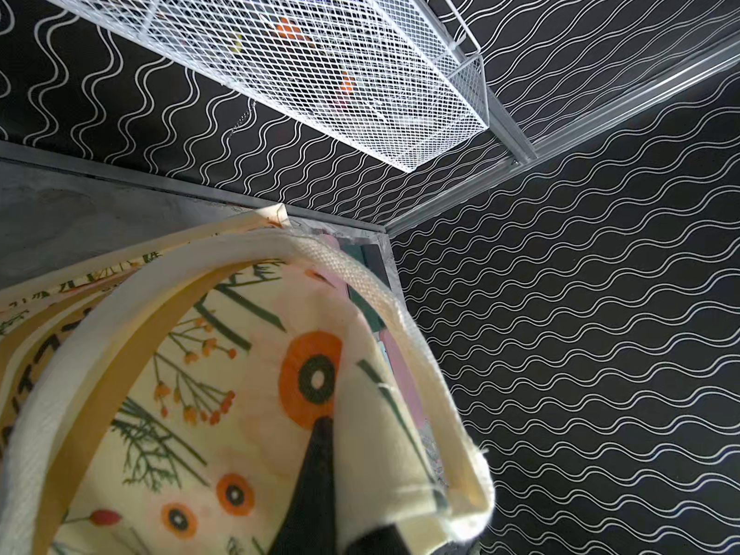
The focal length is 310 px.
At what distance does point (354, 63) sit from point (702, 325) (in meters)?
0.722

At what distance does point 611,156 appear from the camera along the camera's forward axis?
0.675 metres

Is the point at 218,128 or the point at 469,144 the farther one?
the point at 469,144

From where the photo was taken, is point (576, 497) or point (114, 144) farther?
point (576, 497)

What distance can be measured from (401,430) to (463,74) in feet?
1.382

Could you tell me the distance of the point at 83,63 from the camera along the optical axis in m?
0.295

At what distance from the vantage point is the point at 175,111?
38.3 cm

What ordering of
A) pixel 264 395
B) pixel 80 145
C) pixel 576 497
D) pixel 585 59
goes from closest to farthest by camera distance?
1. pixel 264 395
2. pixel 80 145
3. pixel 585 59
4. pixel 576 497

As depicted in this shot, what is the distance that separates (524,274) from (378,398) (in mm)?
773

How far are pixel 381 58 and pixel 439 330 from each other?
75.1cm

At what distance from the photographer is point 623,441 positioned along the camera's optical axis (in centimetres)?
65.4

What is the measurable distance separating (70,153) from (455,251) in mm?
812

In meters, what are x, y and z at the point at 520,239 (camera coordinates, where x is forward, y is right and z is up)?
(0.777, 0.355, 0.087)

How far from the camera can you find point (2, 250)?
296 millimetres

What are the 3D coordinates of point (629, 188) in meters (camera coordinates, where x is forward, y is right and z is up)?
(0.656, 0.509, 0.165)

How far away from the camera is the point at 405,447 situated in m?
0.076

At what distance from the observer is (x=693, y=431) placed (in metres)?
0.598

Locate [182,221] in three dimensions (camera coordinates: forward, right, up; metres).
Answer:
(0.458, -0.294, 0.082)

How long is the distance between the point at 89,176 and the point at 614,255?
915mm

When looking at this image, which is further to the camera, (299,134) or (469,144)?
(469,144)

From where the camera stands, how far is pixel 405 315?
11.0 cm

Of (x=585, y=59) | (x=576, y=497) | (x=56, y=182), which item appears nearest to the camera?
(x=56, y=182)

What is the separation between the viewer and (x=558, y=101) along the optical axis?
2.014ft
